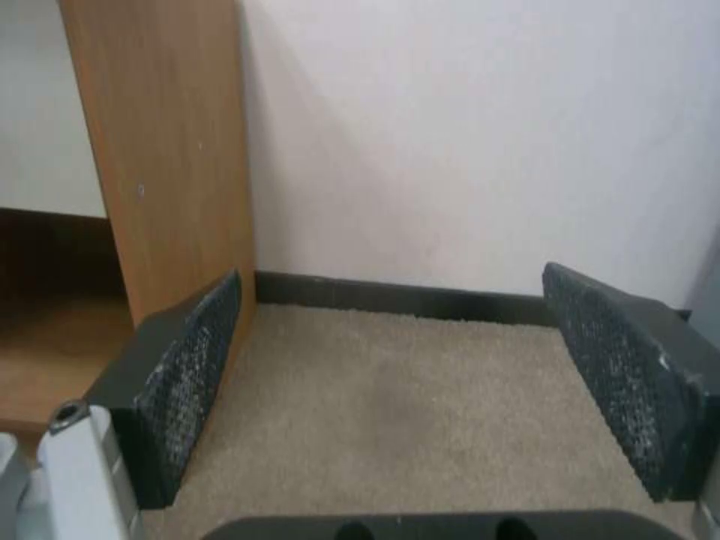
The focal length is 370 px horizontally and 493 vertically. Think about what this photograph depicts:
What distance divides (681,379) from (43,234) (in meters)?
0.895

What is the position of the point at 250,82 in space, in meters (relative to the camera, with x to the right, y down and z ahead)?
(-0.183, -0.229, 0.598)

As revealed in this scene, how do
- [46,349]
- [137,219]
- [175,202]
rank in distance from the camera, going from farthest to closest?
[46,349] → [175,202] → [137,219]

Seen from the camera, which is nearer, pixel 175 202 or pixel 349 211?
pixel 175 202

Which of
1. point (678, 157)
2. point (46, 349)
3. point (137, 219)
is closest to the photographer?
point (137, 219)

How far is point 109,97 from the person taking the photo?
302mm

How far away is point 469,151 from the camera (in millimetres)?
639

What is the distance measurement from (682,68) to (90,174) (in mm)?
805

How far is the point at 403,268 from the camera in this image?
0.731 metres

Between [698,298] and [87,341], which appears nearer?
[87,341]

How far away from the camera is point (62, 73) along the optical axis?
284 mm

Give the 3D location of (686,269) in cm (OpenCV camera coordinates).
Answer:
(64.7, 0.3, 71.6)

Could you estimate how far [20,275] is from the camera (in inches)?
24.69

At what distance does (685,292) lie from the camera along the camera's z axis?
733 mm

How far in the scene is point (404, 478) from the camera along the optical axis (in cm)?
49.4

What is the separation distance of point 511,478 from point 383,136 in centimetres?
45.1

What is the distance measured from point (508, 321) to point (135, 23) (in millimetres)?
697

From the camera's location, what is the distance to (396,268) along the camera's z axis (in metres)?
0.730

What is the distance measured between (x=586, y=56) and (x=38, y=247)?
0.985 m

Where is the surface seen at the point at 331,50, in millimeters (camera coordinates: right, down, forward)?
(-48, -261, 581)

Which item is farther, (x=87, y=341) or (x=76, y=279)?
(x=76, y=279)

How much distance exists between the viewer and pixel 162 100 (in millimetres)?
376
